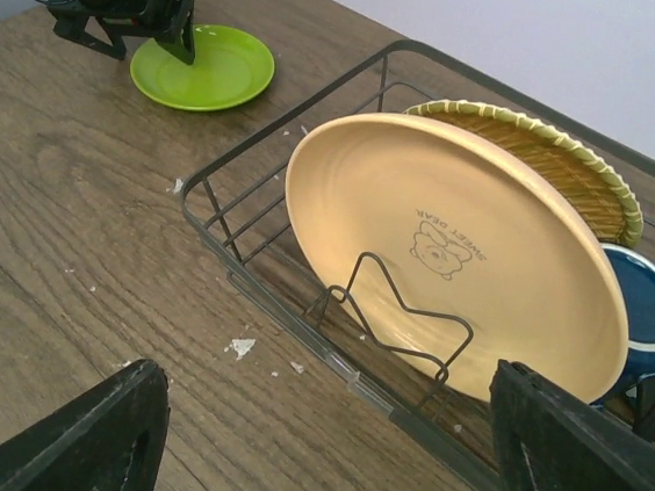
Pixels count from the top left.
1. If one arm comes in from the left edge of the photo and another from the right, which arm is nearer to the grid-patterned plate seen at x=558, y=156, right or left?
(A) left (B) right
(B) right
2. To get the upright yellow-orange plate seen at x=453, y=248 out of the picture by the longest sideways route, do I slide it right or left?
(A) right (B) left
(B) left
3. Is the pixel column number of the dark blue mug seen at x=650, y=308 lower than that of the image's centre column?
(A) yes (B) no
(B) no
